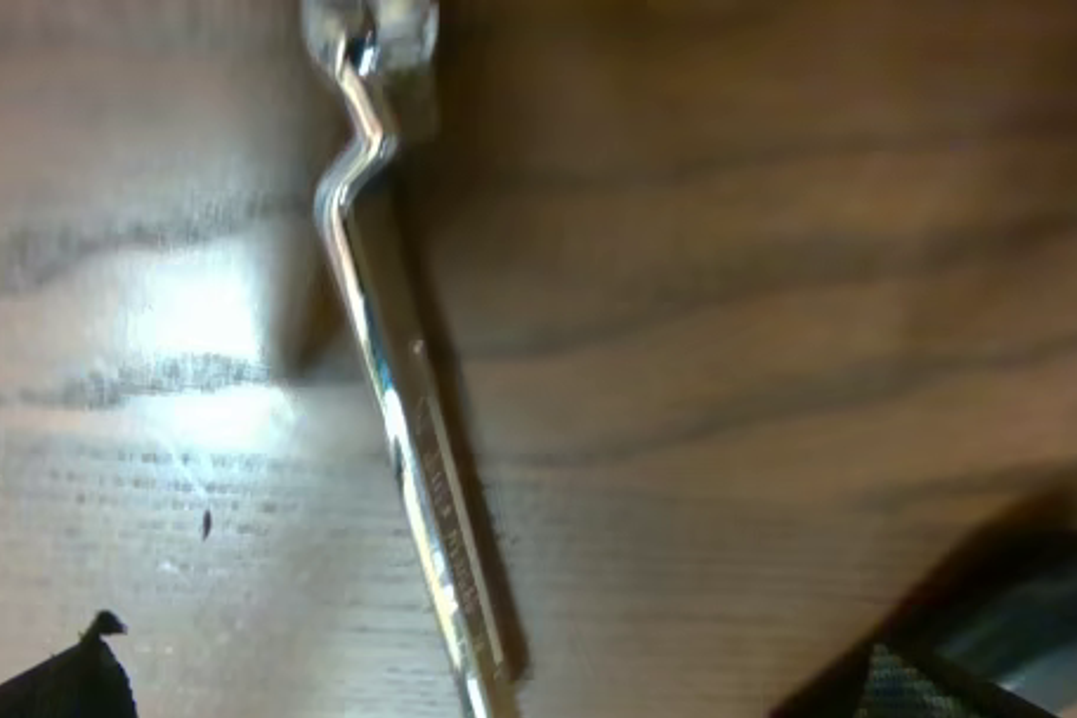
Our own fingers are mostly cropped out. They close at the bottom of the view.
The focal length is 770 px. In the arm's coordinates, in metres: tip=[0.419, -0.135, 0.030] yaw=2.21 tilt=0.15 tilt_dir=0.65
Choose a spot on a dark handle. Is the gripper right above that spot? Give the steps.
Dark handle: pixel (1028, 619)
Going straight down, the gripper lands at: (489, 496)
Gap right in the image ~ 0.087 m
Gap up in the image ~ -0.012 m
Image right, in the arm's axes = (cos(yaw), sin(yaw)) = (cos(2.21), sin(2.21)) = (-0.597, 0.803)
Image up, in the arm's axes = (-sin(yaw), cos(yaw)) = (-0.803, -0.597)
Move = gap right * image right + gap up * image up = 0.087 * (-0.597, 0.803) + (-0.012) * (-0.803, -0.597) = (-0.042, 0.077) m
Target = tip + move = (0.419, -0.135) + (-0.042, 0.077) = (0.377, -0.058) m
Length of the move = sqrt((-0.042)**2 + 0.077**2) = 0.088 m
Lined up (within 0.02 m)? 0.088 >= 0.02, so no
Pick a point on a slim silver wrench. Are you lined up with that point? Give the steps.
Slim silver wrench: pixel (428, 499)
Going straight down, the gripper lands at: (489, 496)
Gap right in the image ~ -0.009 m
Gap up in the image ~ 0.004 m
Image right, in the arm's axes = (cos(yaw), sin(yaw)) = (cos(2.21), sin(2.21)) = (-0.597, 0.803)
Image up, in the arm's axes = (-sin(yaw), cos(yaw)) = (-0.803, -0.597)
Move = gap right * image right + gap up * image up = -0.009 * (-0.597, 0.803) + 0.004 * (-0.803, -0.597) = (0.002, -0.010) m
Target = tip + move = (0.419, -0.135) + (0.002, -0.010) = (0.421, -0.145) m
Length of the move = sqrt(0.002**2 + (-0.010)**2) = 0.010 m
Lined up (within 0.02 m)? 0.010 < 0.02, so yes
